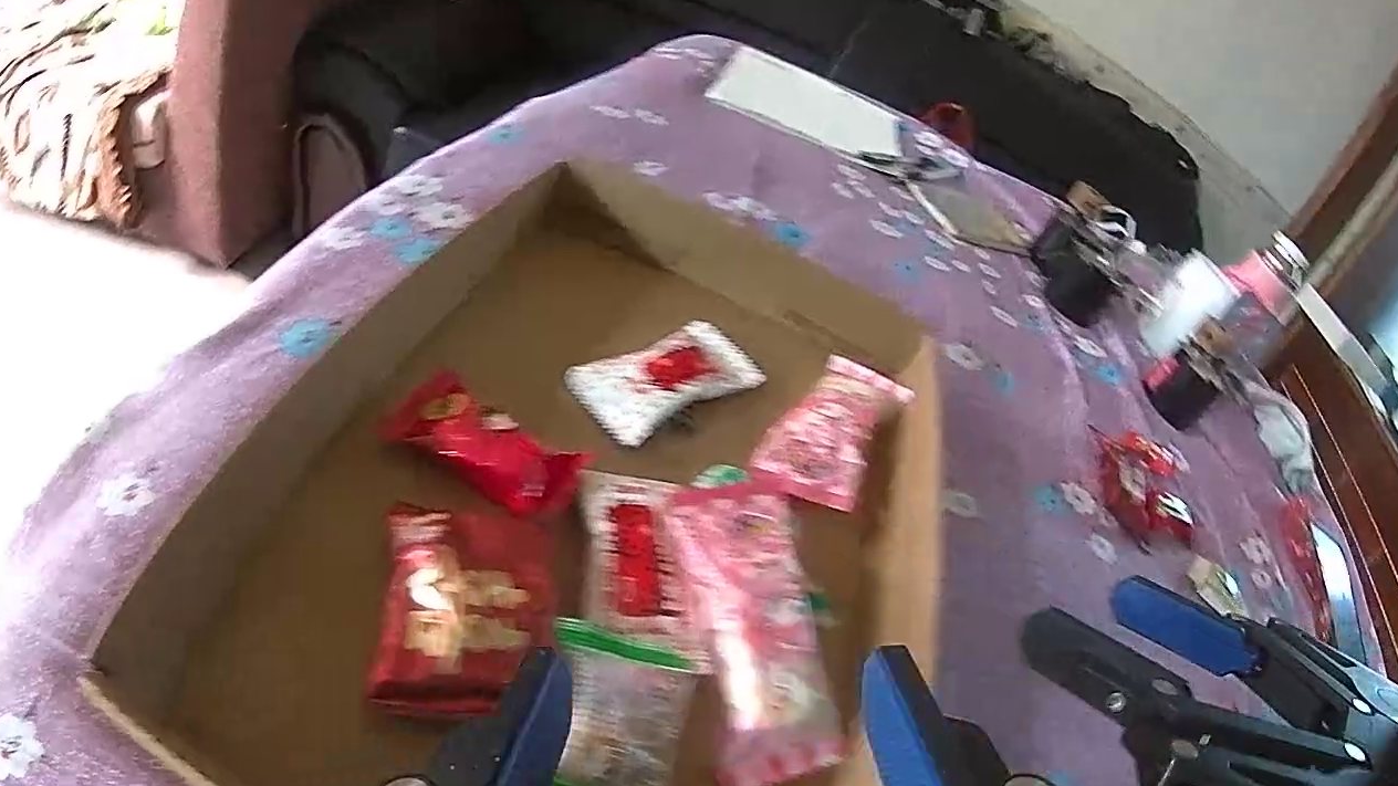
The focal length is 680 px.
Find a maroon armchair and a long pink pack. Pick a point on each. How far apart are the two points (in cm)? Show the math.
Maroon armchair: pixel (308, 6), depth: about 86.7 cm
Long pink pack: pixel (761, 636), depth: about 20.0 cm
Gap across the image: about 122.4 cm
Depth gap = 86.7 - 20.0 = 66.7 cm
Total distance = sqrt(gap across the image^2 + depth gap^2) = sqrt(122.4^2 + 66.7^2) = 139.4 cm
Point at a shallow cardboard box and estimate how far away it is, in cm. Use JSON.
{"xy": [921, 536], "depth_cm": 24.1}
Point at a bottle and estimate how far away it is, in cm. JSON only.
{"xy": [1270, 282], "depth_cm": 54.0}
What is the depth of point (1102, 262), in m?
0.500
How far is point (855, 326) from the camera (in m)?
0.330
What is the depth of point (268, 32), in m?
0.828
